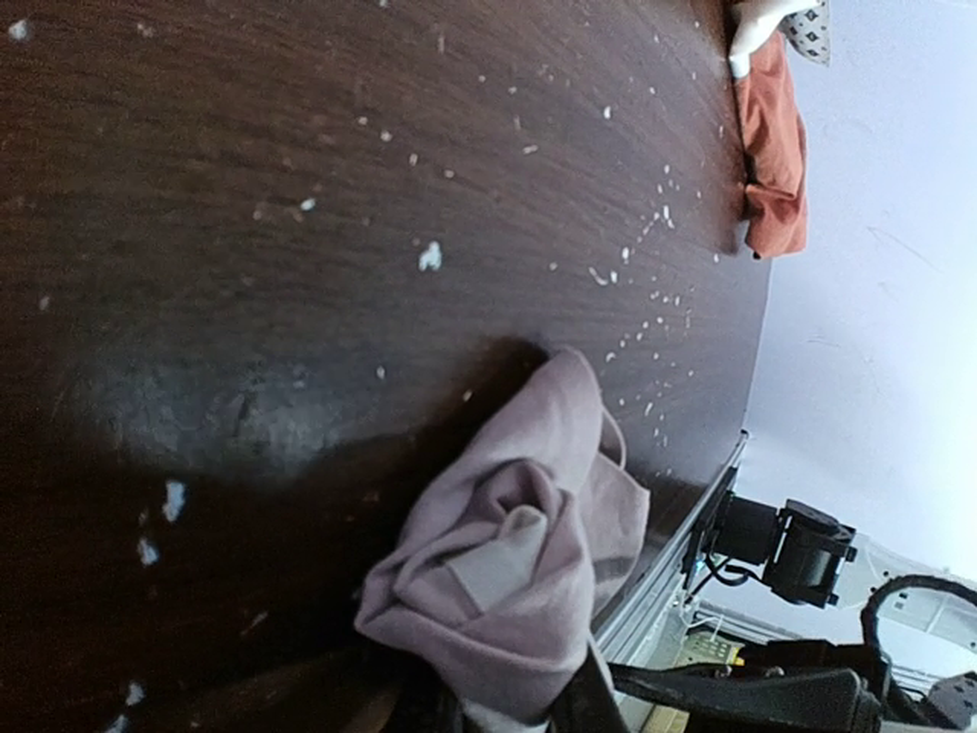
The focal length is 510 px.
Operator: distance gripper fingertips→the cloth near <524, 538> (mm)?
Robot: ~35 mm
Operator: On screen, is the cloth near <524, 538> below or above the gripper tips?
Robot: above
